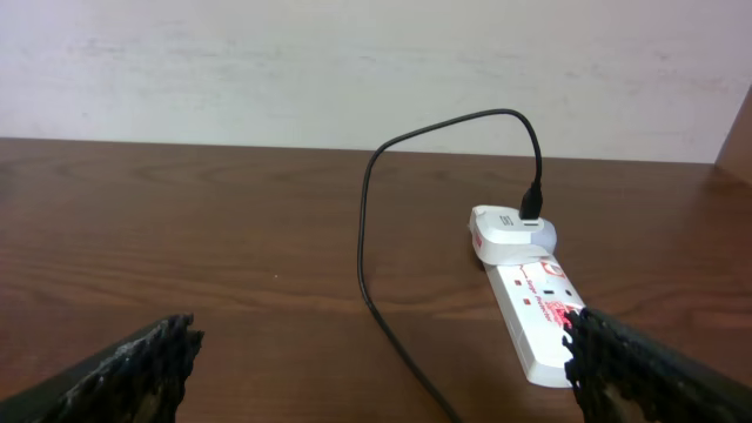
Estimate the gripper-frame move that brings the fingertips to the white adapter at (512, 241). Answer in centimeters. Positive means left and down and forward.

(-12.2, 9.3, 22.1)

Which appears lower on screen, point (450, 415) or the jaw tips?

point (450, 415)

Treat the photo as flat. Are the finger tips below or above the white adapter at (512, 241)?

below

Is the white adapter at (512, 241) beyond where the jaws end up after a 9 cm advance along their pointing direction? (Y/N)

Y

